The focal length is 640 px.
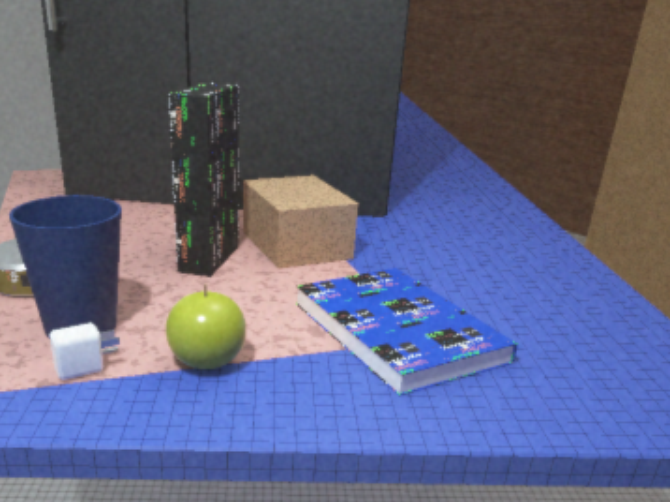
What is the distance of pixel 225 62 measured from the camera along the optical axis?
0.817 metres

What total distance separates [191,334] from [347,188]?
0.450 m

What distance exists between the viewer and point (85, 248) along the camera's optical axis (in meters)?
0.487

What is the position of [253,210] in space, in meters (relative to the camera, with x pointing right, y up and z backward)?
(-0.096, 0.047, -0.752)

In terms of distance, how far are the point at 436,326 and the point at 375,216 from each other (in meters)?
0.356

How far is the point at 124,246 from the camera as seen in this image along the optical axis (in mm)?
734

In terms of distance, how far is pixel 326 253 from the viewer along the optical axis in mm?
721

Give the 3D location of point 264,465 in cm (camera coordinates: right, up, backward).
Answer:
(-4.8, -14.5, -42.0)

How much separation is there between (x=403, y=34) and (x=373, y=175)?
0.175 m

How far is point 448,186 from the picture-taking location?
1.063 meters

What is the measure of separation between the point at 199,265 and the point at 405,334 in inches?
9.64

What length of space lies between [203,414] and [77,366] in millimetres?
109

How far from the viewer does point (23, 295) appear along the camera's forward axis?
589 millimetres

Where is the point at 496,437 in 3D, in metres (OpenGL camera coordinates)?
(0.114, -0.131, -0.448)

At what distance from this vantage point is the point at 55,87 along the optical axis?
0.840 meters

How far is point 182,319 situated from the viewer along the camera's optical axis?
474mm

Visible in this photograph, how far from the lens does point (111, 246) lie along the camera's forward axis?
1.669 ft

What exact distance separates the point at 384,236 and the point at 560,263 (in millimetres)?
211
